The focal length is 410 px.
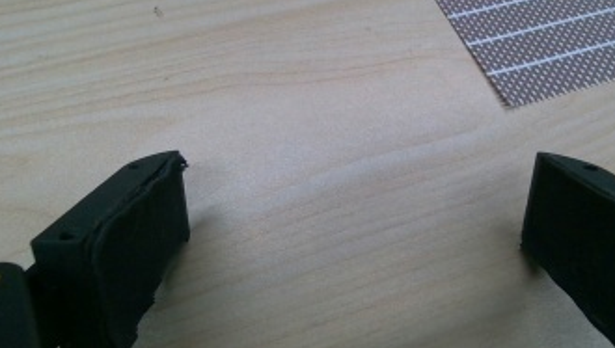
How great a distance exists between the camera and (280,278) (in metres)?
0.098

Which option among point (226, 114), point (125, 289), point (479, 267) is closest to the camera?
point (125, 289)

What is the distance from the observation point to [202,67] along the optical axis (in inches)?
4.92

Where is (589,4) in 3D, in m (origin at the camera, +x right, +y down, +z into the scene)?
(0.096, -0.058, 0.130)

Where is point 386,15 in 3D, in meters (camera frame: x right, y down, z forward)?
(0.026, -0.053, 0.132)

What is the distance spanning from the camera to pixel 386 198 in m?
0.105

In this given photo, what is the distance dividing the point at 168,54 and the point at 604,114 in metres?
0.132

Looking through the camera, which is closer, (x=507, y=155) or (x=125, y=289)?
(x=125, y=289)

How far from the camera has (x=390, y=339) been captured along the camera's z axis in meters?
0.091

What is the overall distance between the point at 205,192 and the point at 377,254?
0.153ft

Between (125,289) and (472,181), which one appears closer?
(125,289)

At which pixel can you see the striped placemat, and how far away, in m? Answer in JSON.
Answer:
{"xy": [580, 6], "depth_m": 0.130}

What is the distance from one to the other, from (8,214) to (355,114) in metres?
0.095

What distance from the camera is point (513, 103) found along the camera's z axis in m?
0.115

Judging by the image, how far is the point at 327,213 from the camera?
10.4 cm

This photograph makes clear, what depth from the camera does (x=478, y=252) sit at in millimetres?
98

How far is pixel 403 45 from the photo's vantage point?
0.126 meters

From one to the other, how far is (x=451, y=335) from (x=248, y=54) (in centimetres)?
9.6
